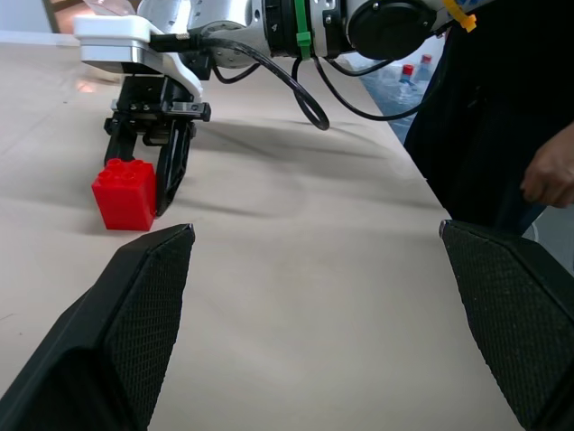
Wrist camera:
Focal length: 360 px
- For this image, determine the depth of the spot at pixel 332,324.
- 0.199 metres
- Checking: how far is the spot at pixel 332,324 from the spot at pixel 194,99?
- 0.210 metres
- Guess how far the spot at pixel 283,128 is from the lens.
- 0.403 metres
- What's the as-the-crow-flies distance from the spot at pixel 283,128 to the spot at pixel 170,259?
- 0.340 metres
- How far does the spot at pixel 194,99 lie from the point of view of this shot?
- 0.295 metres
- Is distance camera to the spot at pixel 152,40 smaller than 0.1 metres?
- No
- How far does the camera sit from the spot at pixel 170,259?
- 0.082 metres
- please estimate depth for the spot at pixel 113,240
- 0.241 metres
